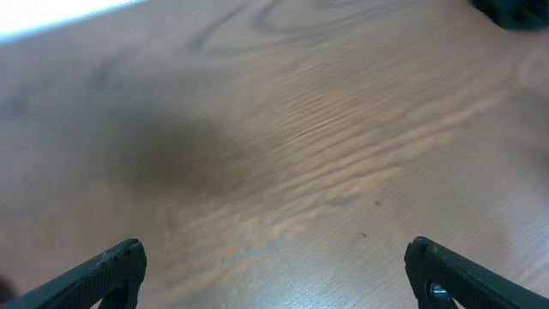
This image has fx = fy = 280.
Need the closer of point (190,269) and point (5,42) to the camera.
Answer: point (190,269)
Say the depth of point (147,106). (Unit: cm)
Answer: roughly 30.2 cm
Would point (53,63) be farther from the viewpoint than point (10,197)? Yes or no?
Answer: yes
